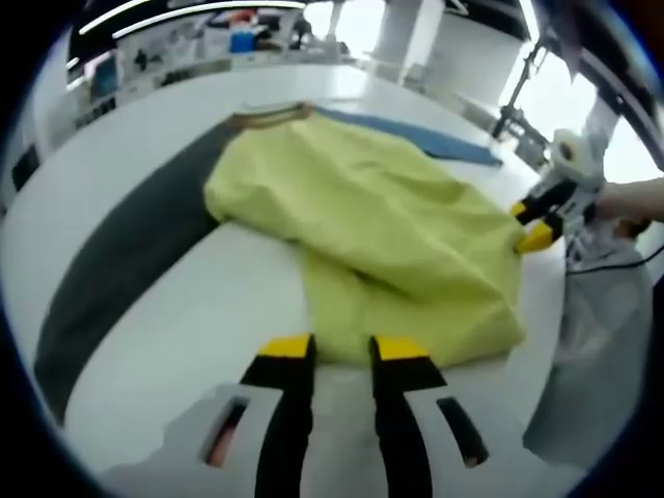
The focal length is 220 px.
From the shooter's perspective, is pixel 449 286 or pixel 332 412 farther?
pixel 449 286

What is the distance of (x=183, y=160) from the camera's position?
202 mm

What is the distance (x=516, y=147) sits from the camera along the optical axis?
1.76 metres

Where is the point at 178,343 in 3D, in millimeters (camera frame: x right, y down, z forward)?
(-100, 62, 99)

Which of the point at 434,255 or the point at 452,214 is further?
the point at 452,214

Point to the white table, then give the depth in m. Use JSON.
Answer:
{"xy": [198, 342], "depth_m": 0.104}

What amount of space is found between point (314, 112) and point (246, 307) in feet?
1.06

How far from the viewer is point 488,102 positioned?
275.5 centimetres

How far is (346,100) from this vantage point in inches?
16.72

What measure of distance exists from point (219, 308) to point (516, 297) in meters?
0.26

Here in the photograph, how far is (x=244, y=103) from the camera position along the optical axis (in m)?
0.34

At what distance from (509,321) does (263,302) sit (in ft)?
0.55

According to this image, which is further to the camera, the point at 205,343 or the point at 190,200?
the point at 190,200

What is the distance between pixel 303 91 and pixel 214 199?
41.7cm

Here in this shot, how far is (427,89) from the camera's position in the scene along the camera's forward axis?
3249 mm

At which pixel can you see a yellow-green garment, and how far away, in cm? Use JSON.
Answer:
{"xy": [385, 240], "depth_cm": 14.3}

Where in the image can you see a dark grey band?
(125, 259)

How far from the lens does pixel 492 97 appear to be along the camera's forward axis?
8.641ft

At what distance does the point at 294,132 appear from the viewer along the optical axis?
0.26 m

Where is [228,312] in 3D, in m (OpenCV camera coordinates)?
(-0.069, 0.043, 0.121)

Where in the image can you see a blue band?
[437, 146]
